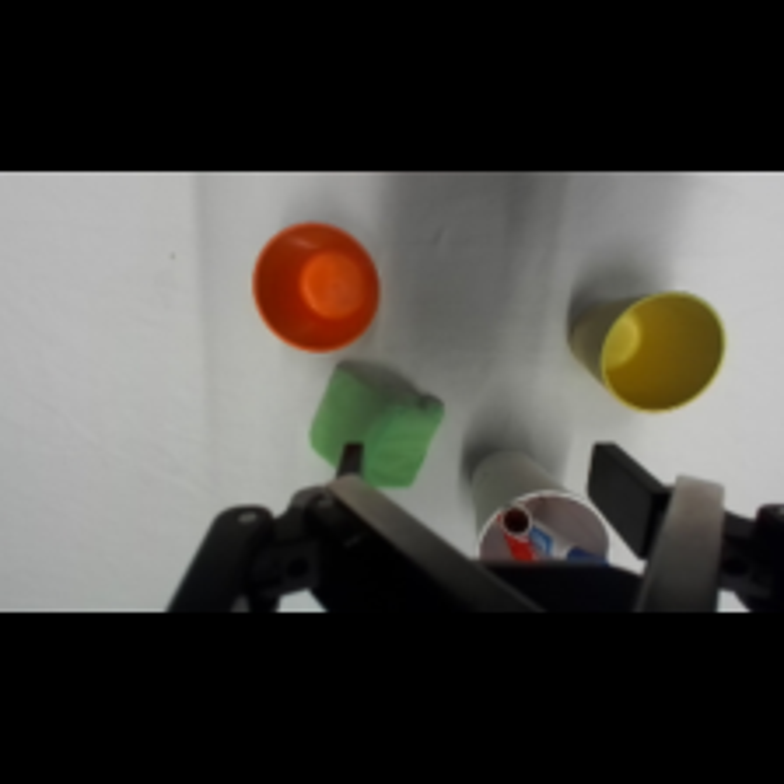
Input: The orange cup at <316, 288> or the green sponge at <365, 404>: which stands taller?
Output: The orange cup.
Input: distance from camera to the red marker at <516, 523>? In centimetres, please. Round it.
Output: 27 centimetres.
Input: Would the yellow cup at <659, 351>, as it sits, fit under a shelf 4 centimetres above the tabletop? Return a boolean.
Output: False
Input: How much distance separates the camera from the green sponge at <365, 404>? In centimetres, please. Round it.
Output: 33 centimetres.
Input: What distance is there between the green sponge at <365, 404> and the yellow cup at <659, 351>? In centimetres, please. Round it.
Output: 23 centimetres.
